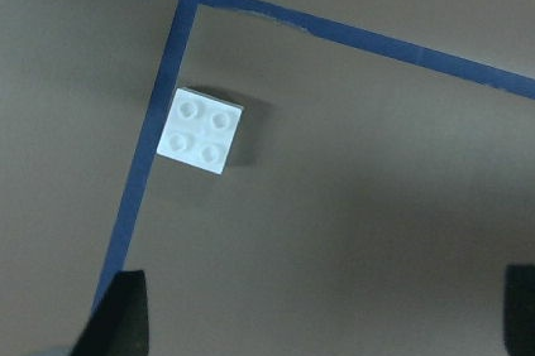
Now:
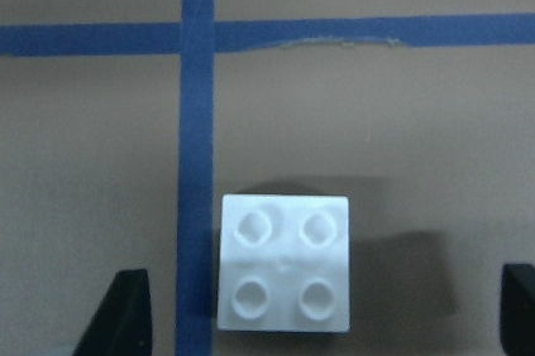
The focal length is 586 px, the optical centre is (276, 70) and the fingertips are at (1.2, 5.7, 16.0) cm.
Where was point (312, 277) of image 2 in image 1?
[210, 143]
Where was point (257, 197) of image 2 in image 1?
[194, 94]
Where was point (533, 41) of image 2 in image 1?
[384, 53]
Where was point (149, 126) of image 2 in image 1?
[151, 33]
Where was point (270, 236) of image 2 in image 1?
[194, 116]
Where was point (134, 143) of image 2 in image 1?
[140, 40]
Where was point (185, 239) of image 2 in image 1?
[153, 103]
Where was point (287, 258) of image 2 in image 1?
[200, 130]
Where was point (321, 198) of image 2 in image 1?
[227, 105]
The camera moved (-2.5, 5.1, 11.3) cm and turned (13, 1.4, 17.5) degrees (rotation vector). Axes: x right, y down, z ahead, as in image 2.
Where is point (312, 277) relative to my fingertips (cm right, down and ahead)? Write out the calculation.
Same point in image 1: (210, 143)
Lens distortion: small
With the camera's turn undone = (210, 143) rotated by (-13, -1.4, -17.5) degrees = (239, 303)
Disparity in x = 239 - 312 = -73 px
Pixels from centre = 239 - 276 = -37 px
Depth = (focal length * move right - pixels from centre * move ahead) / disparity = (586 * (-2.5) - (-37) * 11.3) / (-73) = (-1465 - (-418.1)) / (-73) = -1046.9 / (-73) = 14.3 cm
Right of the camera = (x - centre x) * depth / focal length = (312 - 276) * 14.3 / 586 = 0.9 cm
Down from the camera = (y - centre y) * depth / focal length = (277 - 70) * 14.3 / 586 = 5.1 cm
From the fingertips = (right, down, depth) - fingertips = (0.9, 5.1, 14.3) - (1.2, 5.7, 16.0) = (-0.3, -0.6, -1.7) cm
Would closing now pinch that exact spot? yes
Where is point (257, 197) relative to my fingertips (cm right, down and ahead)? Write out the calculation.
Same point in image 1: (194, 94)
Lens distortion: small
With the camera's turn undone = (194, 94) rotated by (-13, -1.4, -17.5) degrees = (208, 256)
Disparity in y = 256 - 197 = 59 px
Pixels from centre = 256 - 70 = 186 px
Depth = (focal length * move down - pixels from centre * move ahead) / disparity = (586 * 5.1 - 186 * 11.3) / 59 = (2988.6 - 2101.8) / 59 = 886.8 / 59 = 15.0 cm
Right of the camera = (x - centre x) * depth / focal length = (257 - 276) * 15.0 / 586 = -0.5 cm
Down from the camera = (y - centre y) * depth / focal length = (197 - 70) * 15.0 / 586 = 3.3 cm
From the fingertips = (right, down, depth) - fingertips = (-0.5, 3.3, 15.0) - (1.2, 5.7, 16.0) = (-1.7, -2.4, -1.0) cm
Would closing now pinch that exact spot? no
